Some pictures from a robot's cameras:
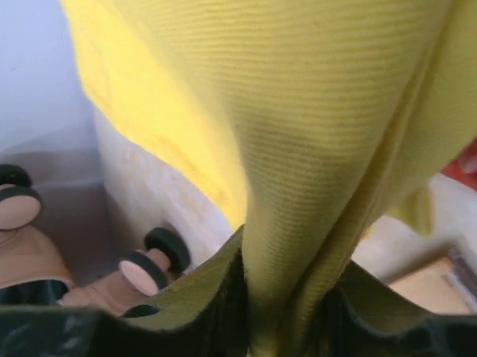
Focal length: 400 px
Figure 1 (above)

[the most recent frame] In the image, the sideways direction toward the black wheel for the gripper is left.
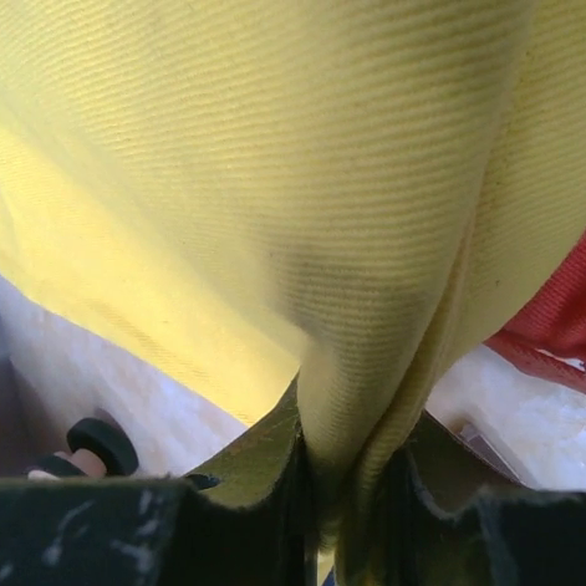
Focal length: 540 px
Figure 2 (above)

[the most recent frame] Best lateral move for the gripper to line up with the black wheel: left.
